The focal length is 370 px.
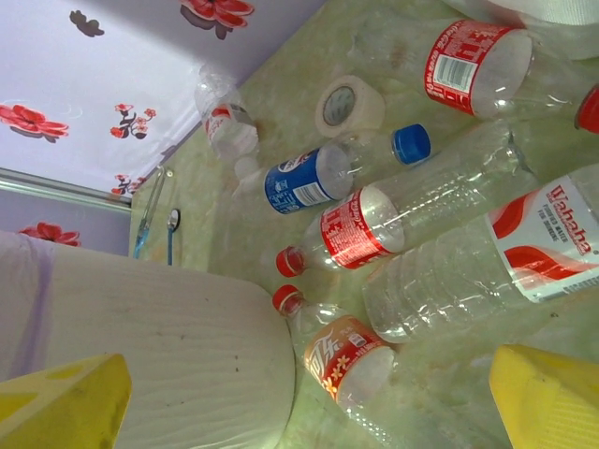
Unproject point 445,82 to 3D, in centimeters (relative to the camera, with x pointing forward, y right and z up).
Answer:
(27.0, 10.7, 10.6)

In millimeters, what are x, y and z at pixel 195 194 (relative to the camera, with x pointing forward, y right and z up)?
(646, -190, 55)

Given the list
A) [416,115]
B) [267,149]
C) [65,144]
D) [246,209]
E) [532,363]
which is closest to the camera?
[532,363]

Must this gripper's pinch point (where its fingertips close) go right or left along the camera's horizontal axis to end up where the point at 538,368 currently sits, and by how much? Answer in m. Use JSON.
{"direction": "right", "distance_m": 0.048}

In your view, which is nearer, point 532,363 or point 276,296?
point 532,363

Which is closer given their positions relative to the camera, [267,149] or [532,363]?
[532,363]

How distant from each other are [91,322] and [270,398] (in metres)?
0.199

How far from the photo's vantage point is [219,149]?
49.9 centimetres

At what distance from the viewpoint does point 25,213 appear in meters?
0.792

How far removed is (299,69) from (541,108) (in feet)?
1.083

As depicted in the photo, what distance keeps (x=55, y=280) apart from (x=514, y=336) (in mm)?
310

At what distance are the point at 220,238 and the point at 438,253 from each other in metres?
0.379

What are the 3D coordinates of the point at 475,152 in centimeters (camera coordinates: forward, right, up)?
(25.9, 12.4, 5.2)

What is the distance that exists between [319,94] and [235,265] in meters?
0.257

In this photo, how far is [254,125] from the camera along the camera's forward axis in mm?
514

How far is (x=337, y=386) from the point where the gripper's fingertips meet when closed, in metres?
0.207

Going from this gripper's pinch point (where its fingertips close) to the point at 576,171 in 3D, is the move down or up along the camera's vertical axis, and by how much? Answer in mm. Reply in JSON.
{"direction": "up", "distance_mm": 67}

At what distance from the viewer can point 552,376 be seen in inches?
2.82

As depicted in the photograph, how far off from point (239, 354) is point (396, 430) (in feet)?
0.487

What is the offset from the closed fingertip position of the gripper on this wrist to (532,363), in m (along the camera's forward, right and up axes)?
(-0.016, 0.048, 0.007)

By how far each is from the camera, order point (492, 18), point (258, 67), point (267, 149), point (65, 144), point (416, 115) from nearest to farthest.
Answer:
point (492, 18) < point (416, 115) < point (267, 149) < point (258, 67) < point (65, 144)

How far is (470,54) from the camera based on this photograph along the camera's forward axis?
250 mm

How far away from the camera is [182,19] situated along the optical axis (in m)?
0.504

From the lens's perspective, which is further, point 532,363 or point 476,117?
point 476,117

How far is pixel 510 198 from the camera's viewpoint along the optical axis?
9.54 inches

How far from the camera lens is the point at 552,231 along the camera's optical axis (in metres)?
0.196

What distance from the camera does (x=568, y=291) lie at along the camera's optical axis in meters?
0.202
